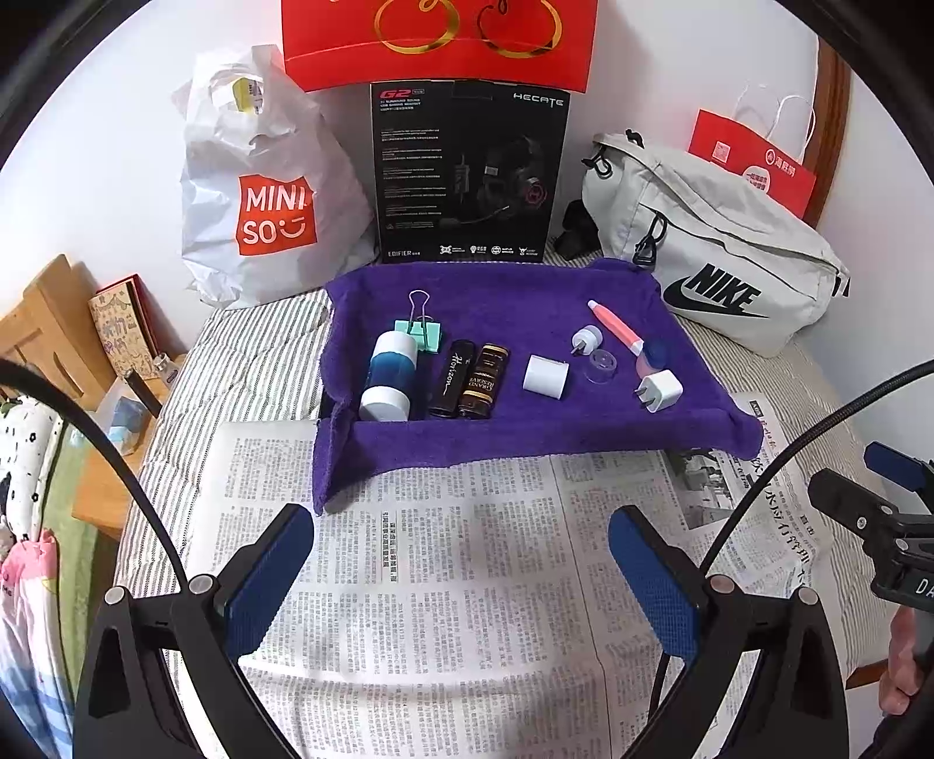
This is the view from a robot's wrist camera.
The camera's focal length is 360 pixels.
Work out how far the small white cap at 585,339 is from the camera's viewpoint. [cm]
30.8 cm.
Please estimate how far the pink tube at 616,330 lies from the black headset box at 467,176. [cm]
23.6 cm.
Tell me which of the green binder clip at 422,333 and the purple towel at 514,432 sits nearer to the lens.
The purple towel.
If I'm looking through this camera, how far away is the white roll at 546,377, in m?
0.271 m.
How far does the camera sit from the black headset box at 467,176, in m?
0.341 m.
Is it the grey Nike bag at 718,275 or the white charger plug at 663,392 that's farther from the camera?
The grey Nike bag.
